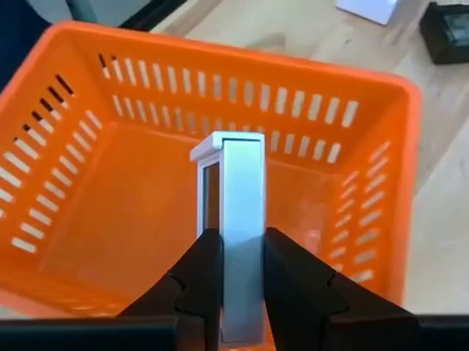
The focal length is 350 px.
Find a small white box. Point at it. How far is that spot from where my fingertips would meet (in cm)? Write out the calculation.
Where the fingertips would meet: at (250, 250), depth ≈ 10.9 cm
Small white box: at (238, 230), depth ≈ 10.1 cm
Forward = object depth − fingertip depth = 10.1 − 10.9 = -0.8 cm
Right of the fingertips ≈ -0.4 cm
Down from the fingertips ≈ -0.7 cm
Total distance = √(forward² + right² + down²) = √((-0.8)² + (-0.4)² + (-0.7)²) = 1.1 cm
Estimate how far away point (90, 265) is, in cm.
16.2
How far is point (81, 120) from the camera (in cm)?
17.7
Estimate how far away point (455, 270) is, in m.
0.149
